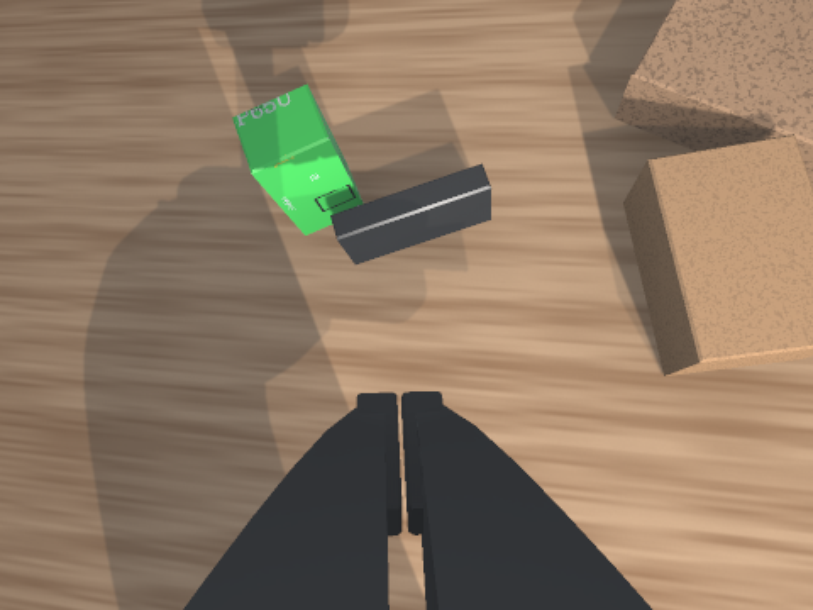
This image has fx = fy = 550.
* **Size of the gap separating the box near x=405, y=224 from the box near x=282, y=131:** 1.0 centimetres
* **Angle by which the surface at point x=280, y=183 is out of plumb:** 0 degrees
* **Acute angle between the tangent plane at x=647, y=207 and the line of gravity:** 0 degrees
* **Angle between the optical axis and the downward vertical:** 16 degrees
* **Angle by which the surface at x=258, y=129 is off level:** 0 degrees
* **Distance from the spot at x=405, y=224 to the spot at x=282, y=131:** 5.0 centimetres
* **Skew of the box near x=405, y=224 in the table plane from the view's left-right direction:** 16 degrees
